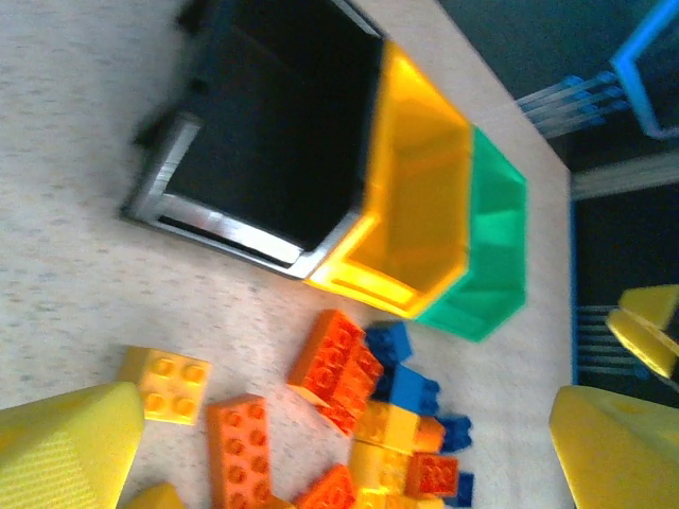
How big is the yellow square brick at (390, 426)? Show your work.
True size ~ 4.7 cm
Opposite edges: (361, 418), (415, 434)
Apparent size = sqrt((415 - 361)**2 + (434 - 418)**2) = 56 px
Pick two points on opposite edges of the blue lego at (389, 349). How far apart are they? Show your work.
True size ~ 3.6 cm
Opposite edges: (383, 322), (394, 366)
Apparent size = sqrt((394 - 383)**2 + (366 - 322)**2) = 45 px
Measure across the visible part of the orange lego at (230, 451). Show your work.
True size ~ 3.4 cm
Opposite edges: (209, 453), (267, 450)
Apparent size = sqrt((267 - 209)**2 + (453 - 450)**2) = 58 px
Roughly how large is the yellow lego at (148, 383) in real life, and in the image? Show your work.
True size ~ 4.5 cm
Opposite edges: (118, 377), (203, 395)
Apparent size = sqrt((203 - 118)**2 + (395 - 377)**2) = 87 px
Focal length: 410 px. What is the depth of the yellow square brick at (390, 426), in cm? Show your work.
Distance = focal length * true size / apparent size = 410 * 4.7 / 56 = 34.4 cm
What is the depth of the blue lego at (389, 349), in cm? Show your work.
Distance = focal length * true size / apparent size = 410 * 3.6 / 45 = 32.8 cm
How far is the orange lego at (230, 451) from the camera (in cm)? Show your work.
Distance = focal length * true size / apparent size = 410 * 3.4 / 58 = 24.0 cm
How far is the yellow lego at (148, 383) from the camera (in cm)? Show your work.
Distance = focal length * true size / apparent size = 410 * 4.5 / 87 = 21.2 cm
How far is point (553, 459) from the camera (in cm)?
60.8
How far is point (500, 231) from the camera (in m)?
0.443
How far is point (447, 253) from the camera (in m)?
0.338
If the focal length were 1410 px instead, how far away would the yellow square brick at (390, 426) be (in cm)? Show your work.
Distance = focal length * true size / apparent size = 1410 * 4.7 / 56 = 118.3 cm
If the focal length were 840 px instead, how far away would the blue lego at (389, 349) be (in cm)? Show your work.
Distance = focal length * true size / apparent size = 840 * 3.6 / 45 = 67.2 cm
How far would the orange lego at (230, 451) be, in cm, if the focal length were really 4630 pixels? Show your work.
Distance = focal length * true size / apparent size = 4630 * 3.4 / 58 = 271.4 cm
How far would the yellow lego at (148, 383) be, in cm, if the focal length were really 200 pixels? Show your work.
Distance = focal length * true size / apparent size = 200 * 4.5 / 87 = 10.3 cm
